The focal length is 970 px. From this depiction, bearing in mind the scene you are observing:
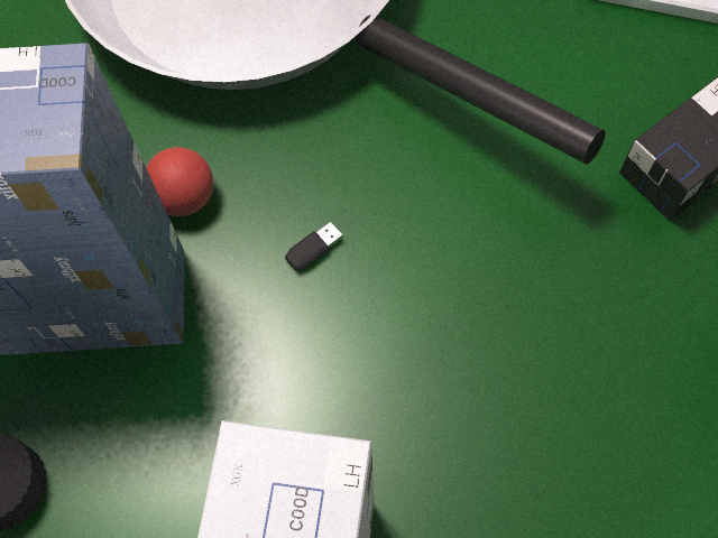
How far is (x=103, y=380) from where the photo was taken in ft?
1.885

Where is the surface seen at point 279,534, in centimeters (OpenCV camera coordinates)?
(-3.1, 10.5, 38.2)

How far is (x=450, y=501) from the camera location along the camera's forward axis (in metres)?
0.543

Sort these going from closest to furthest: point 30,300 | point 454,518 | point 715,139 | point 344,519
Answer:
1. point 344,519
2. point 30,300
3. point 454,518
4. point 715,139

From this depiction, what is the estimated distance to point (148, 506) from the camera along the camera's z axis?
0.545 m

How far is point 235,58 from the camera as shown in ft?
2.155

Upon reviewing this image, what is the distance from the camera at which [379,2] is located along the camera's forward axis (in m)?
0.631

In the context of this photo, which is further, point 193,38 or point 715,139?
point 193,38

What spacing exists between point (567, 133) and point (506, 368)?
14.1cm

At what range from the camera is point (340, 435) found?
559mm

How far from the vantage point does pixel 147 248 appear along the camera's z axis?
1.632 feet

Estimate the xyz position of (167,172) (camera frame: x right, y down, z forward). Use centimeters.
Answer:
(-11.5, -5.8, 58.0)

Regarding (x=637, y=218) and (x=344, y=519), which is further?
(x=637, y=218)

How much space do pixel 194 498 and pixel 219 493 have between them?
6.57 inches

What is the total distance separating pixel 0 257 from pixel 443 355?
25.7cm

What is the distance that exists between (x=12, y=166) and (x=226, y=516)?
0.533 feet

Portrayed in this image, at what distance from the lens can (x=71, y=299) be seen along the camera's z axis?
50.7 centimetres
